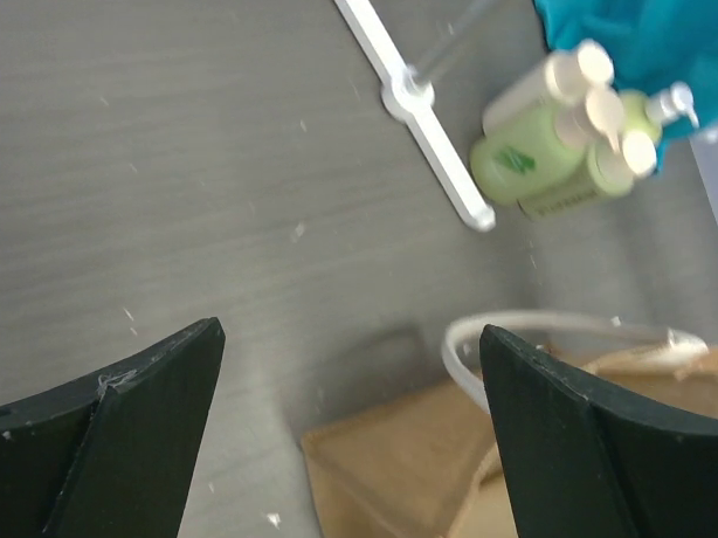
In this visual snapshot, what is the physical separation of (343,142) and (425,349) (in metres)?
0.257

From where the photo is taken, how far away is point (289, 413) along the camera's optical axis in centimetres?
46.5

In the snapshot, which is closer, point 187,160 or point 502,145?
point 187,160

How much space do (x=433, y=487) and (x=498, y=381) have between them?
0.667 feet

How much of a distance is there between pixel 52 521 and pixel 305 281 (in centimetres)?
42.4

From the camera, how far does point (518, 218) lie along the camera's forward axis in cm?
59.9

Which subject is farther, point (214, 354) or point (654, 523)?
point (214, 354)

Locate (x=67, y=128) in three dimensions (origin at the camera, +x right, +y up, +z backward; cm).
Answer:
(-28.1, 13.6, -43.6)

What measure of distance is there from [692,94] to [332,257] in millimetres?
500

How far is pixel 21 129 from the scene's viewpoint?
0.423 metres

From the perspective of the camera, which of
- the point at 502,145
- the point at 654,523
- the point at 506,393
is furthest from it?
the point at 502,145

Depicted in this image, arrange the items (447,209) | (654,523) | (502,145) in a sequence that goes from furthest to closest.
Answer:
(447,209)
(502,145)
(654,523)

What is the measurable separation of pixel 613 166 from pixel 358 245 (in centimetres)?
28.2

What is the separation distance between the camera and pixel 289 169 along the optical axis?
19.86 inches

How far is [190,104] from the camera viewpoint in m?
0.478

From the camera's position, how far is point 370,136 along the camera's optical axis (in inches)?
21.40

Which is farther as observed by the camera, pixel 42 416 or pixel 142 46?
pixel 142 46

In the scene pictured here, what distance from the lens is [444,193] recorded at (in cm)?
56.6

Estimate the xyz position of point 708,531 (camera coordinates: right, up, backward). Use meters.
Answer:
(0.046, -0.034, -0.059)

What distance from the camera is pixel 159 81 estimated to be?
47.2cm

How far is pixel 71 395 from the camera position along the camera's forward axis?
8.3cm

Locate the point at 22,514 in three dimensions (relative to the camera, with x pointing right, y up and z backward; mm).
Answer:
(-47, -34, -63)
